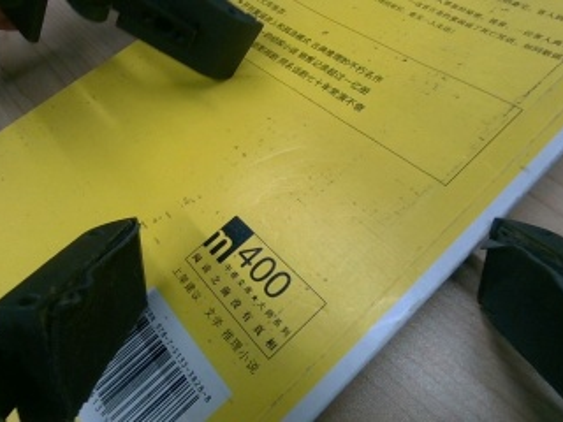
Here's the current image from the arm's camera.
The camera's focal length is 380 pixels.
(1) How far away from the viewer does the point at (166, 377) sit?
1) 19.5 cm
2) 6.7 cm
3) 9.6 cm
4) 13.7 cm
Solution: 3
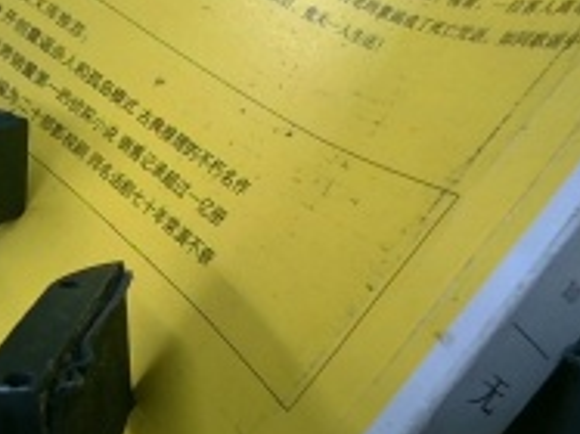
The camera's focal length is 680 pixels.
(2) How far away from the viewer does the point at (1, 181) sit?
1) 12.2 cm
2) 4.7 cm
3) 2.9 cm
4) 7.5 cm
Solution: 1
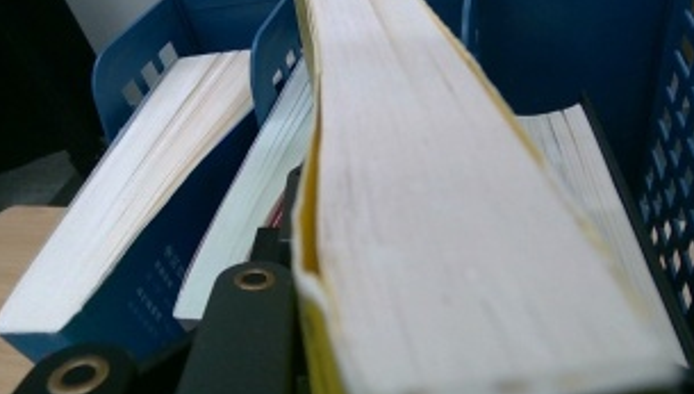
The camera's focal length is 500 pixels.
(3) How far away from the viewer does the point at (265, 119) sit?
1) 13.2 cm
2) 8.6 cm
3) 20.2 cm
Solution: 3
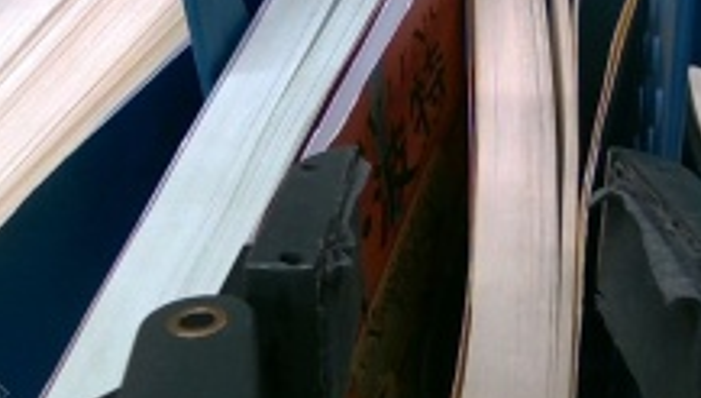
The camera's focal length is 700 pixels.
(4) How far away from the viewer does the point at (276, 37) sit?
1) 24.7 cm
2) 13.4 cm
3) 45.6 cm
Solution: 2
